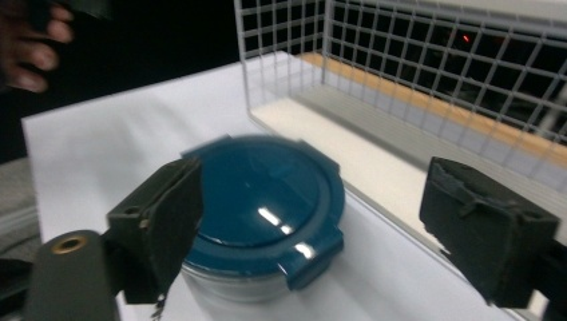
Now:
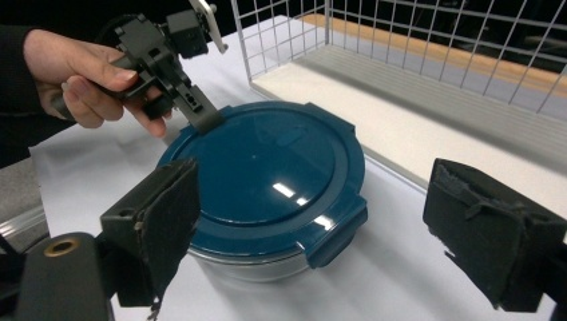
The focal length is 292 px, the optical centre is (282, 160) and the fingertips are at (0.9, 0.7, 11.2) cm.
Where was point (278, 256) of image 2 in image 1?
[260, 276]
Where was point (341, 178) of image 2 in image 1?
[323, 211]
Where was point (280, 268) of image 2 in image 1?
[261, 288]
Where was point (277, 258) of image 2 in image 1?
[259, 278]
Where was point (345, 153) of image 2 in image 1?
[329, 188]
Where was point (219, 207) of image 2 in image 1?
[212, 229]
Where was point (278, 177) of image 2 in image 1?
[267, 205]
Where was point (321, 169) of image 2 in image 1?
[306, 201]
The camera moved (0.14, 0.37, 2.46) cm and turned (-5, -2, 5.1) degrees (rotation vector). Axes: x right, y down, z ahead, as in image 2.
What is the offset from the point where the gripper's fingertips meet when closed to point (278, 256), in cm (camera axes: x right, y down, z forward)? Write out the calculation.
In image 1: (260, 276)
Lens distortion: small
Without the rotation = (260, 276) rotated by (5, 2, -5.1) degrees = (280, 248)
Disparity in y = 248 − 256 = -8 px, too small to triangulate
Depth ≈ 15.1 cm
Right of the camera = (x − centre x) × depth ÷ focal length = (278 − 282) × 15.1 ÷ 292 = -0.2 cm
Down from the camera = (y − centre y) × depth ÷ focal length = (256 − 160) × 15.1 ÷ 292 = 5.0 cm
From the fingertips = (right, down, depth) − fingertips = (-0.2, 5.0, 15.1) − (0.9, 0.7, 11.2) = (-1.1, 4.3, 3.9) cm
Between the fingers? no
